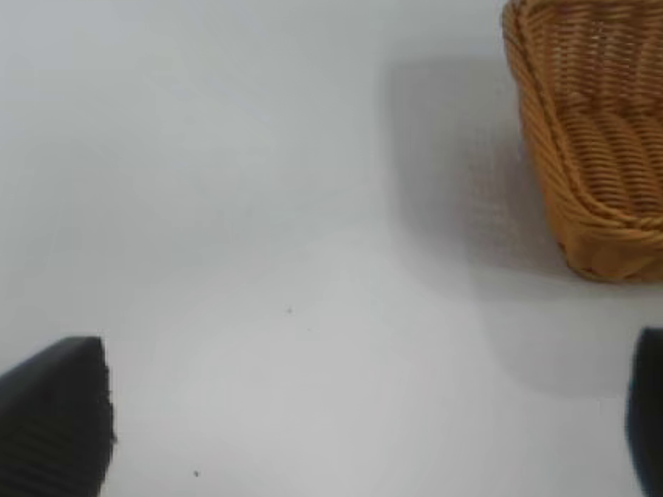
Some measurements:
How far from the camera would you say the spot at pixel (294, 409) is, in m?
0.381

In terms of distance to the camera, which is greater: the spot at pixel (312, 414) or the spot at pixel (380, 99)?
spot at pixel (380, 99)

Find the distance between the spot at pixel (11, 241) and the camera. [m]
0.446

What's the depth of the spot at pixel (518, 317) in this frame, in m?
0.419

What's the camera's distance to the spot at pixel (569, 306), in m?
0.423

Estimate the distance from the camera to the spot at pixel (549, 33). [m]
0.481

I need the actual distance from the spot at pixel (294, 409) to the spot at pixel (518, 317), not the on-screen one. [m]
0.128

